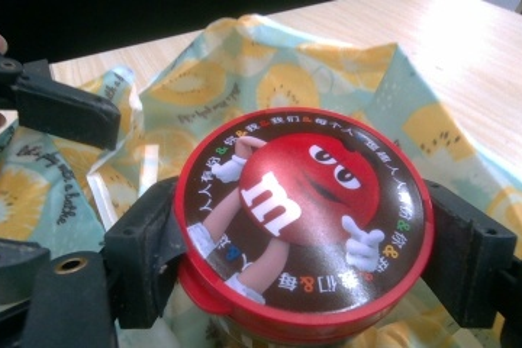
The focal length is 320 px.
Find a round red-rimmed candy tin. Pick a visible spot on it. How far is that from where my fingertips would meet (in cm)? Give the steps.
Where the fingertips would meet: at (289, 192), depth ≈ 11.2 cm
Round red-rimmed candy tin: at (305, 206), depth ≈ 7.0 cm
Ahead = object depth - fingertip depth = 7.0 - 11.2 = -4.2 cm
Right of the fingertips ≈ 0.0 cm
Down from the fingertips ≈ 0.1 cm
Total distance = √(ahead² + right² + down²) = √((-4.2)² + 0.0² + 0.1²) = 4.2 cm
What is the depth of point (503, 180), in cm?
9.1
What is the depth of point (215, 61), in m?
0.184
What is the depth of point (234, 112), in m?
0.218
